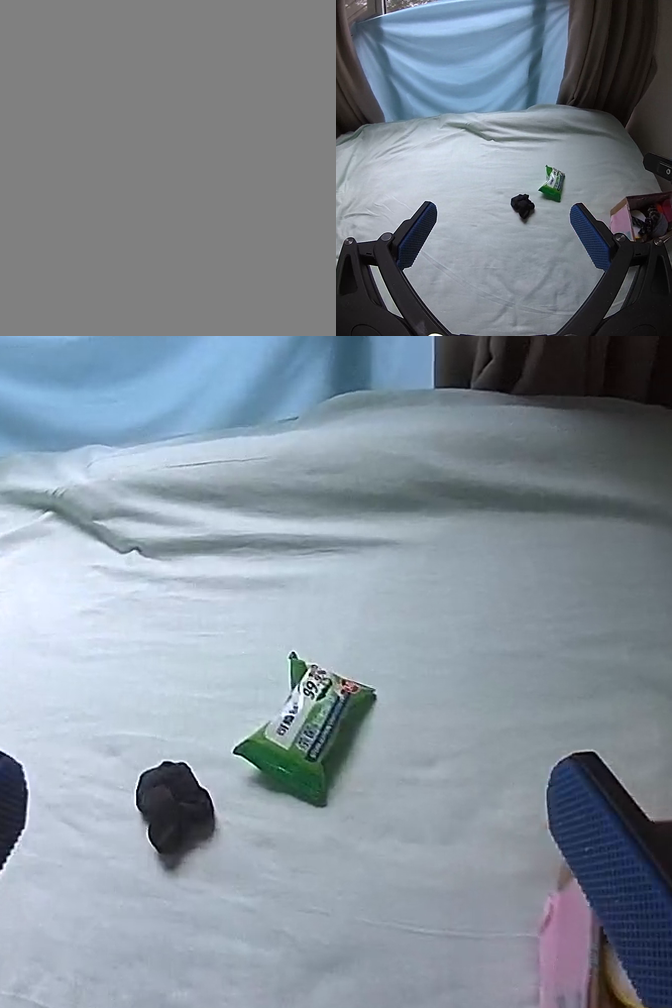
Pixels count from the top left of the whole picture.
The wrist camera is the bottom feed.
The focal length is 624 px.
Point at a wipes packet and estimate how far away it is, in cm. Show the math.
Location: (307, 744)
Endpoints: (275, 783), (329, 672)
Size in pixels = √((329 − 275)² + (783 − 672)²) = 123 px
True size ≈ 8.7 cm
Depth = focal length × true size / size in pixels = 624 × 8.7 / 123 = 44.1 cm
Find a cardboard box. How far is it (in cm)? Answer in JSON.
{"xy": [569, 984], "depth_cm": 25.2}
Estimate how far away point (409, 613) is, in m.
0.500
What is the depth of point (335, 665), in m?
0.480
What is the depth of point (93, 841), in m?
0.403
